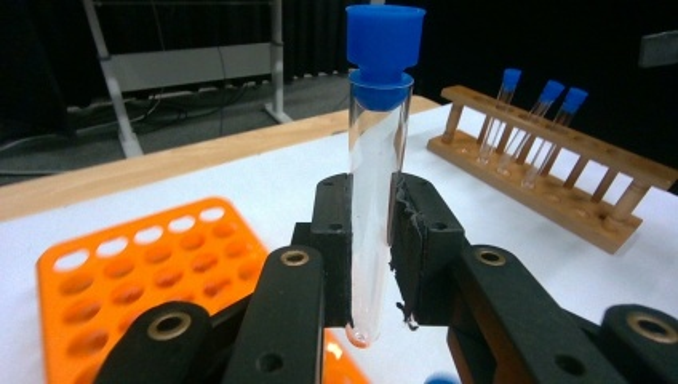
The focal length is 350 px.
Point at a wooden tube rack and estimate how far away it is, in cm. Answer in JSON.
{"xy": [603, 223], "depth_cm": 34.5}
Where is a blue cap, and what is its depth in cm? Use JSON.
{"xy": [574, 98], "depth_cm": 33.7}
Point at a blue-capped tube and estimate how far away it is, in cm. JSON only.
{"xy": [552, 92], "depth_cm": 34.7}
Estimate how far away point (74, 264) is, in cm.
24.4
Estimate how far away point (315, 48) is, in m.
2.373
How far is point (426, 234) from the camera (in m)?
0.074
